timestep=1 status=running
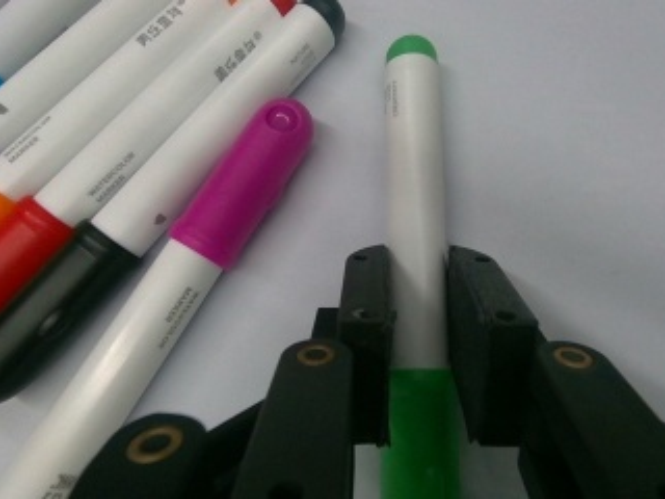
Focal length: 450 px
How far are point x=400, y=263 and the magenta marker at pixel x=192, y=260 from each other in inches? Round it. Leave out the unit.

2

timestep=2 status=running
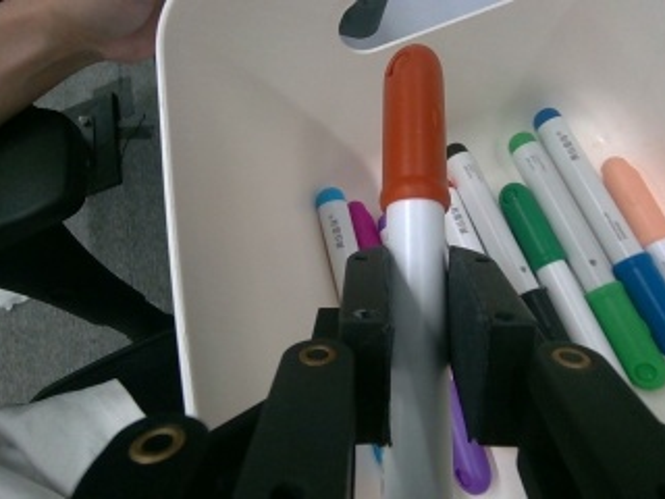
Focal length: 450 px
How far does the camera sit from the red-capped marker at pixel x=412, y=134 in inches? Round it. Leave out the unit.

4

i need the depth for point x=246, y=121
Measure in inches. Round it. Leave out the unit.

6

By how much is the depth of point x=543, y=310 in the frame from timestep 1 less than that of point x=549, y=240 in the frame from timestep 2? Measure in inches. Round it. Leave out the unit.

4

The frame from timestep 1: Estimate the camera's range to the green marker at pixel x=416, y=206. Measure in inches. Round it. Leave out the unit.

4

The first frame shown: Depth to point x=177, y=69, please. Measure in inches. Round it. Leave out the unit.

5

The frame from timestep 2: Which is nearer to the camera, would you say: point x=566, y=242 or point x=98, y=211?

point x=566, y=242

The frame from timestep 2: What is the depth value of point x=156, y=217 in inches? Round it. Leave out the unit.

46

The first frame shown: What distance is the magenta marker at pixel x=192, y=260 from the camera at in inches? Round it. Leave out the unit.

4

